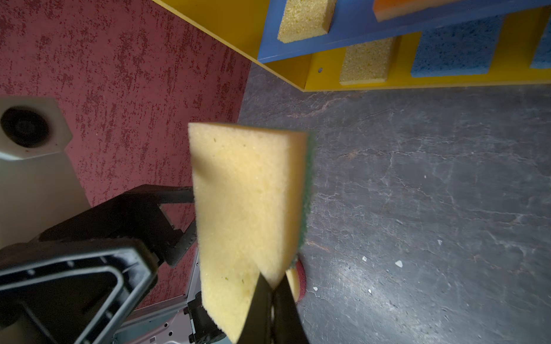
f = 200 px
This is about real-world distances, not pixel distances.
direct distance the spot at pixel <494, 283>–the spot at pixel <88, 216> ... 39.0 centimetres
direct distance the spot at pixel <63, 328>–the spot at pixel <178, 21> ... 61.3 centimetres
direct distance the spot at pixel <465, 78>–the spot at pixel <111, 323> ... 39.0 centimetres
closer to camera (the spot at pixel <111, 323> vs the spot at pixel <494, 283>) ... the spot at pixel <111, 323>
